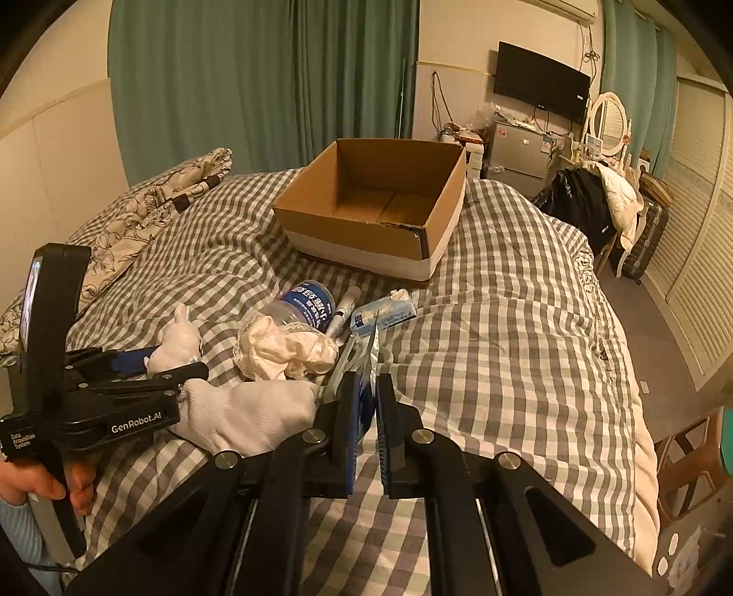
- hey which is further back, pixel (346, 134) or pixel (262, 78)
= pixel (346, 134)
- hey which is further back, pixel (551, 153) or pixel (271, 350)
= pixel (551, 153)
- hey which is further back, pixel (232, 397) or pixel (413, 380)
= pixel (413, 380)
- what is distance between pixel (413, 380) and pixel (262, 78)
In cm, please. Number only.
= 200.3
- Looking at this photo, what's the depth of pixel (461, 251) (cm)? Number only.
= 38.1
